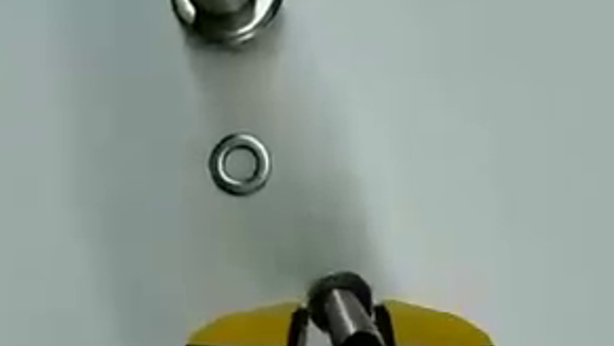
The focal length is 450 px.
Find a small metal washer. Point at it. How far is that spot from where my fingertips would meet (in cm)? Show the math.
Where the fingertips would meet: pixel (353, 292), depth ≈ 12.8 cm
Small metal washer: pixel (237, 142), depth ≈ 14.6 cm
Forward = object depth - fingertip depth = 14.6 - 12.8 = 1.8 cm
Right of the fingertips ≈ -3.7 cm
Down from the fingertips ≈ -4.5 cm
Distance = √(forward² + right² + down²) = √(1.8² + (-3.7)² + (-4.5)²) = 6.1 cm
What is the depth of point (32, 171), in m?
0.141
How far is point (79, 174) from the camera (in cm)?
14.2
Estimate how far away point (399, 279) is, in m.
0.137
